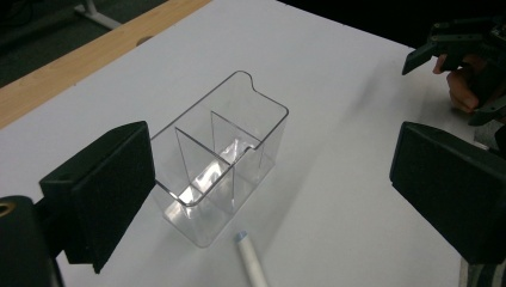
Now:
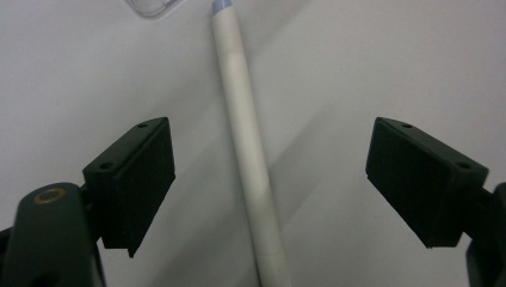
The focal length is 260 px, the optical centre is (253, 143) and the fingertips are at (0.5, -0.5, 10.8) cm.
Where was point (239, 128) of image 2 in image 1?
out of view
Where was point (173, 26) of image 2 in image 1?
[217, 250]
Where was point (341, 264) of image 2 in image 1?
out of view
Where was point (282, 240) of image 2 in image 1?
out of view
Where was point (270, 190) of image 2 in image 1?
out of view
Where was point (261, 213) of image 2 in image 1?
out of view
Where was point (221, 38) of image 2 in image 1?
[245, 254]
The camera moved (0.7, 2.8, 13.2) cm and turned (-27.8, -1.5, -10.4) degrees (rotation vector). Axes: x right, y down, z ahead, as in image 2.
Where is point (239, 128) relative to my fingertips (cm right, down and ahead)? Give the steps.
Match in image 1: out of view, so can't triangulate
Depth ≈ 11.9 cm
Right of the camera = (x - centre x) * depth / focal length = (239 - 253) * 11.9 / 260 = -0.6 cm
Down from the camera = (y - centre y) * depth / focal length = (128 - 143) * 11.9 / 260 = -0.7 cm
From the fingertips = (right, down, depth) - fingertips = (-0.6, -0.7, 11.9) - (0.5, -0.5, 10.8) = (-1.1, -0.2, 1.1) cm
Between the fingers? maybe
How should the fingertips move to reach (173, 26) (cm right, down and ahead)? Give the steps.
Match in image 1: (217, 250)
Lens distortion: small
Corrected for the turn = (217, 250) rotated by (27.8, 1.5, 10.4) degrees = (220, 112)
Parallax in y = 112 - 26 = 86 px
Pixels from centre = 112 - 143 = -31 px
Depth = (focal length * move down - pixels from centre * move ahead) / parallax = (260 * 2.8 - (-31) * 13.2) / 86 = (728 - (-409.2)) / 86 = 1137.2 / 86 = 13.2 cm
Right of the camera = (x - centre x) * depth / focal length = (173 - 253) * 13.2 / 260 = -4.1 cm
Down from the camera = (y - centre y) * depth / focal length = (26 - 143) * 13.2 / 260 = -5.9 cm
From the fingertips = (right, down, depth) - fingertips = (-4.1, -5.9, 13.2) - (0.5, -0.5, 10.8) = (-4.6, -5.4, 2.4) cm
Between the fingers? no
